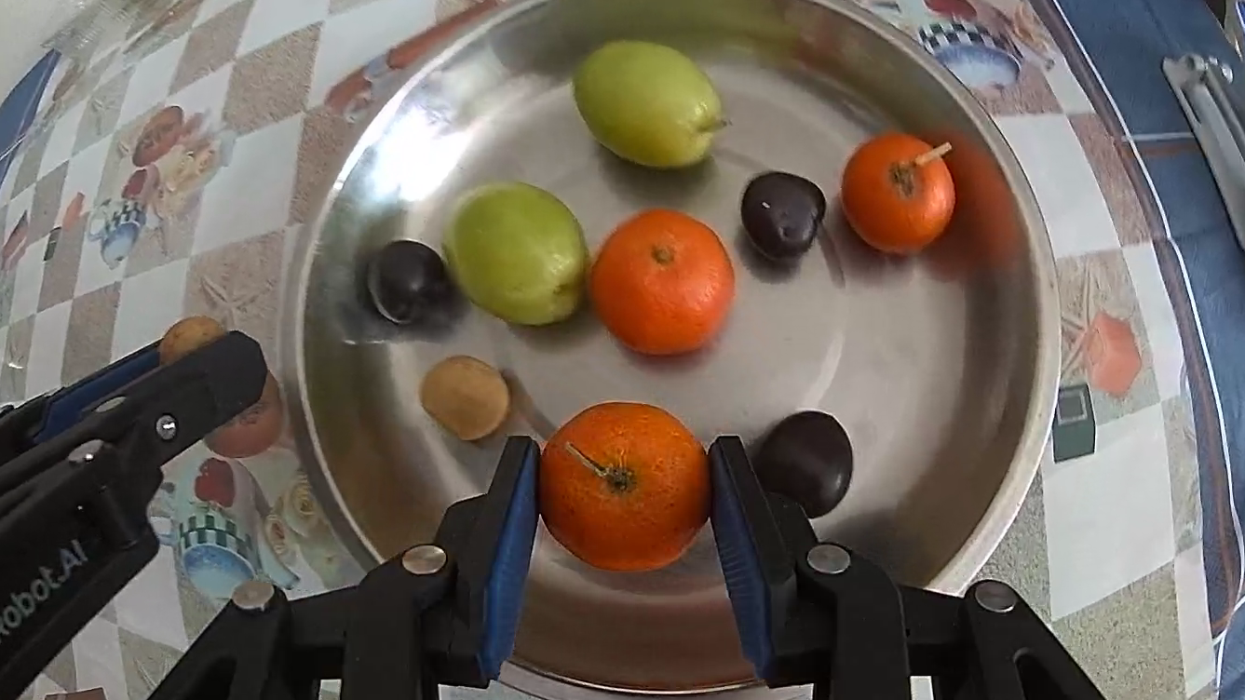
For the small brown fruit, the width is 3 centimeters.
